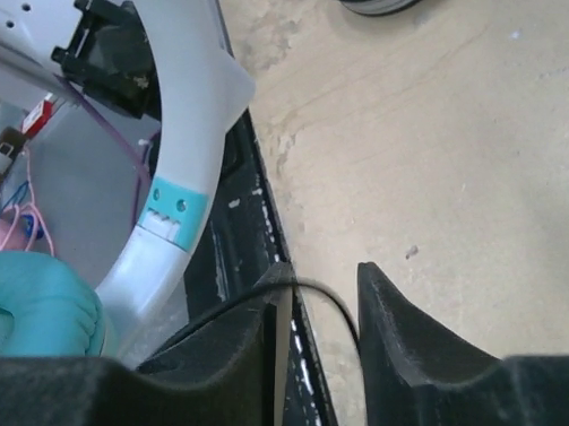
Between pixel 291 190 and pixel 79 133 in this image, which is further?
pixel 79 133

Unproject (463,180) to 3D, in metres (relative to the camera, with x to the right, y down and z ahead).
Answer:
(0.117, -0.021, 0.311)

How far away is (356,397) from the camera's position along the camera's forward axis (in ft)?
1.040

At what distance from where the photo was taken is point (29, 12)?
40.5 centimetres

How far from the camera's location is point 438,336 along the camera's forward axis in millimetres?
86

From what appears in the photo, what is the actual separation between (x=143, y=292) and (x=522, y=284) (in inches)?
7.97

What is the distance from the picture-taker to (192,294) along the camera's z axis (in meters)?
0.454

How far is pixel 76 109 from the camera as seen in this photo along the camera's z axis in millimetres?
798

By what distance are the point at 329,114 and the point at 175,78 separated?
10.19 inches

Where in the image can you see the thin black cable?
(321, 289)

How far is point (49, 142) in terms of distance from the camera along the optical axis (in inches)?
32.82

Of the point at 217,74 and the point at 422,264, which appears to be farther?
the point at 422,264

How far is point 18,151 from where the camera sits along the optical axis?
0.853m

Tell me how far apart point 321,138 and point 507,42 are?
0.161 metres

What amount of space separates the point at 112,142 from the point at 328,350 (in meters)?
0.460

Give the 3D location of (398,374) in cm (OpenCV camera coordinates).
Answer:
(1.6, 2.2, 6.6)

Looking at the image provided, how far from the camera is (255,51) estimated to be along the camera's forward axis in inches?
20.64

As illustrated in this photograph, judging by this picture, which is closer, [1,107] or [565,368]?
[565,368]
